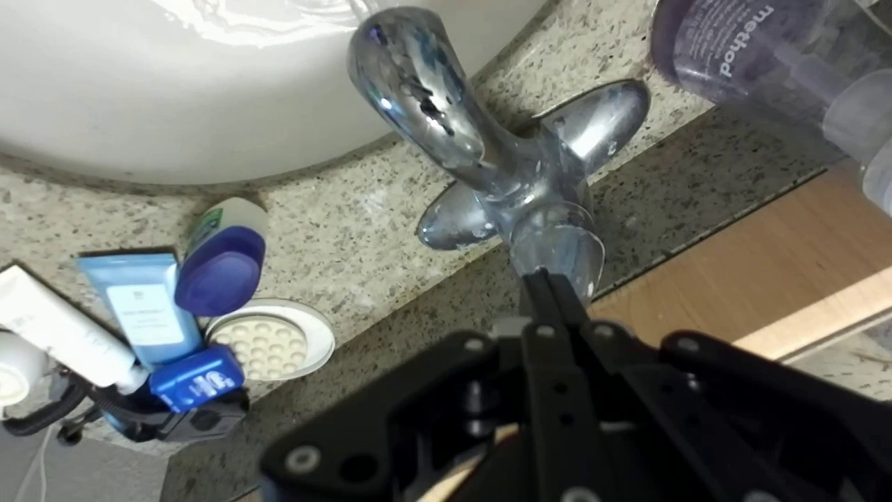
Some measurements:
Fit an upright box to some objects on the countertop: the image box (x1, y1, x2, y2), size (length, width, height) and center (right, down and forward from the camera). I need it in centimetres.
chrome faucet: [348, 7, 649, 250], [16.0, 14.3, 7.7], [4.2, -5.8, 25.1] cm

